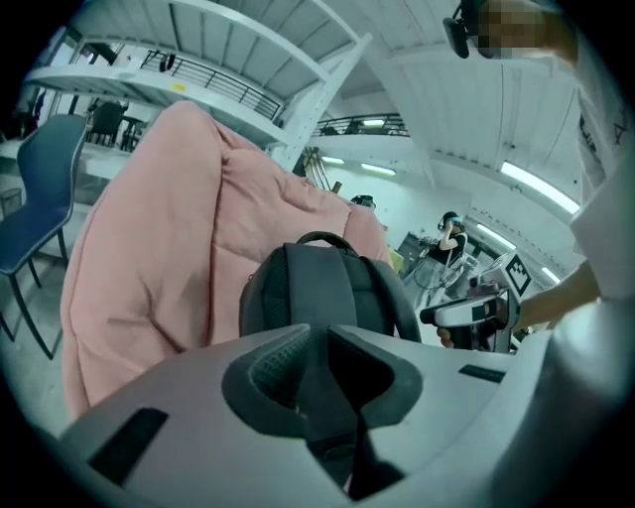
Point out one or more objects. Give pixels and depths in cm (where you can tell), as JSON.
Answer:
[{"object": "backpack", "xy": [318, 288], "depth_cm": 14.5}, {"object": "dark shoulder strap", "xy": [328, 347]}]

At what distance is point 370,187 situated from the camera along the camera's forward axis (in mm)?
4239

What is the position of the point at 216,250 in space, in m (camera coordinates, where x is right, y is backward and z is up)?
(-0.168, -0.216, 0.001)

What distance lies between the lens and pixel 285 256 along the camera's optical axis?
15.8 centimetres

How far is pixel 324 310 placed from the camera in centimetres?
13.4

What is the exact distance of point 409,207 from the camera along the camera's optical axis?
11.517 ft

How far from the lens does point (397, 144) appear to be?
2.81 m

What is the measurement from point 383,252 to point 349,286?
0.36m

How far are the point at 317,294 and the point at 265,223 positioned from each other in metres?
0.18

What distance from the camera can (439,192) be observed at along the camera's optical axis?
9.927 ft

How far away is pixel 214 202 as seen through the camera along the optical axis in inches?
8.10

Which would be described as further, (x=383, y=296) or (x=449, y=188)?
(x=449, y=188)

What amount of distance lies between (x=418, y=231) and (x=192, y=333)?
13.689 ft

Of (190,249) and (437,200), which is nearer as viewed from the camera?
(190,249)

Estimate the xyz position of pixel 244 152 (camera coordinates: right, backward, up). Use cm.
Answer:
(-14.4, -23.9, 19.0)

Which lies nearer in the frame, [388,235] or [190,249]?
[190,249]

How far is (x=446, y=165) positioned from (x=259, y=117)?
10.890 ft

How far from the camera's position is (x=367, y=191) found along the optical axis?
4.29m
